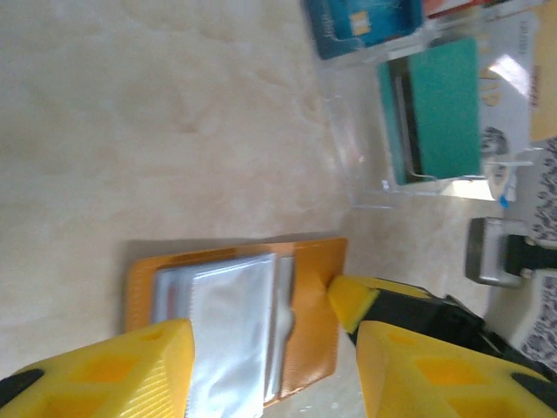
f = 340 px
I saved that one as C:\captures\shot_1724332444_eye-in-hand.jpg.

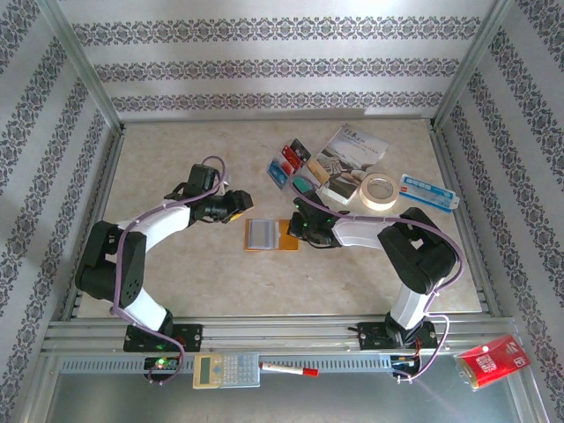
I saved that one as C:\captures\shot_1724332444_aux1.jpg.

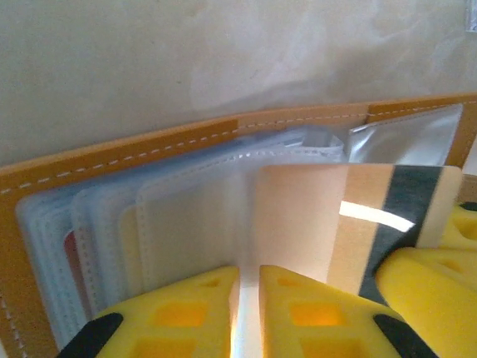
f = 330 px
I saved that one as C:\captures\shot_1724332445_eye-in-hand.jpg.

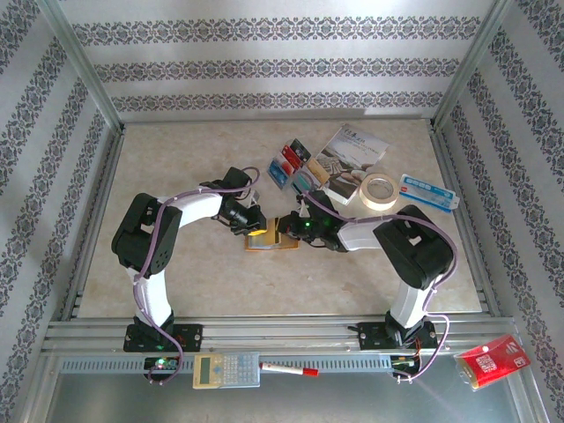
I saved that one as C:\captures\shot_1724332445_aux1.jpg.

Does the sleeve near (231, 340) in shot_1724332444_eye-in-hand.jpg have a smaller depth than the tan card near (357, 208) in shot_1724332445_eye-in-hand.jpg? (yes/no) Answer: no
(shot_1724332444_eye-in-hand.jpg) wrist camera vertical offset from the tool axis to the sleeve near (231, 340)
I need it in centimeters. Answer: down 6.4
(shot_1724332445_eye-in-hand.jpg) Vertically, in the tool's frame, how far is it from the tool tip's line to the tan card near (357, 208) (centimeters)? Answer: up 2.2
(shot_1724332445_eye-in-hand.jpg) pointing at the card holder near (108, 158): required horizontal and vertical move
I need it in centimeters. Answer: left 2.7 and up 4.5
